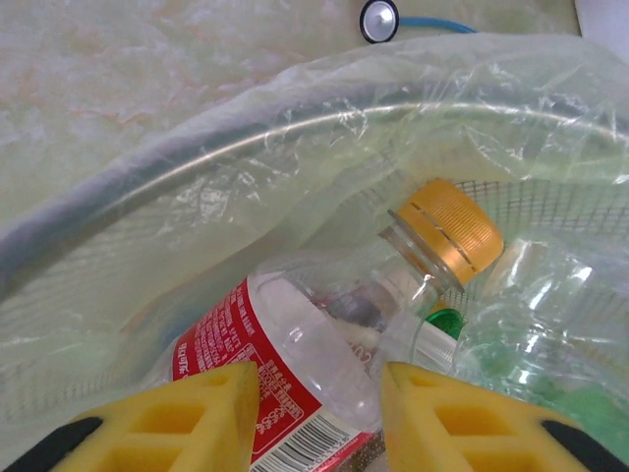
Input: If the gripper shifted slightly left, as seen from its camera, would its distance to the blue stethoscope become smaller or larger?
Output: larger
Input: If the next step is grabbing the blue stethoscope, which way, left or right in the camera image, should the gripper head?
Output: right
